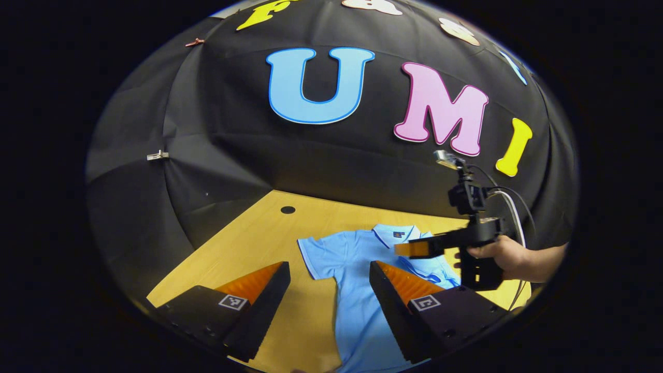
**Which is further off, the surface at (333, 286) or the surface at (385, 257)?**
the surface at (385, 257)

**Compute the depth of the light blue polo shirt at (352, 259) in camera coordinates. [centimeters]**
37.3 cm

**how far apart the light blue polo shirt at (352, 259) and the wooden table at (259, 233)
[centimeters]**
26.3 cm

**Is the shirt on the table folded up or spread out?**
Mostly spread out

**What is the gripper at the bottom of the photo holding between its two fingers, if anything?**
The gripper is open and isn't holding anything between its fingers.

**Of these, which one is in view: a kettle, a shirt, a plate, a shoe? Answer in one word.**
Shirt

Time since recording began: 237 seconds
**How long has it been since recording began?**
It has been 237 seconds since recording began.

